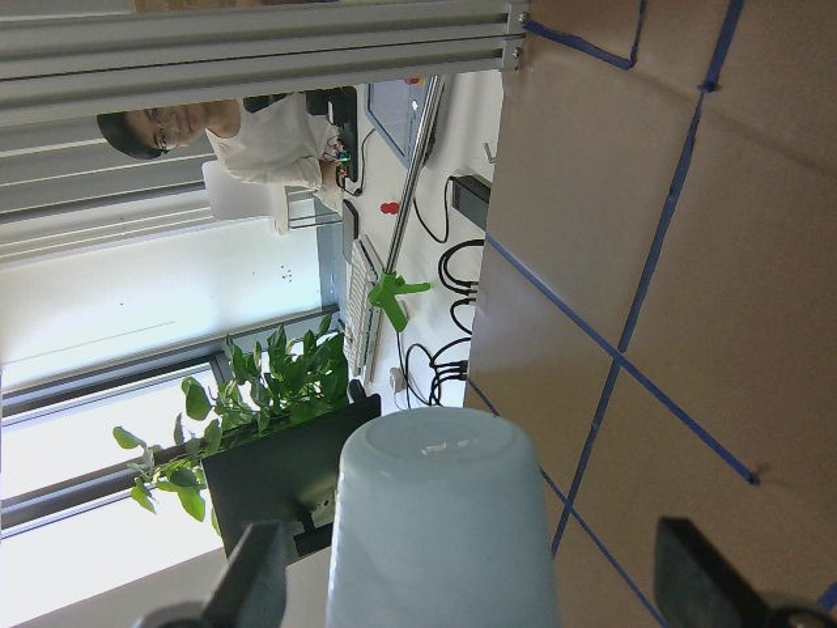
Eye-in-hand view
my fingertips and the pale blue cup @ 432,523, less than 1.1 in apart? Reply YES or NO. YES.
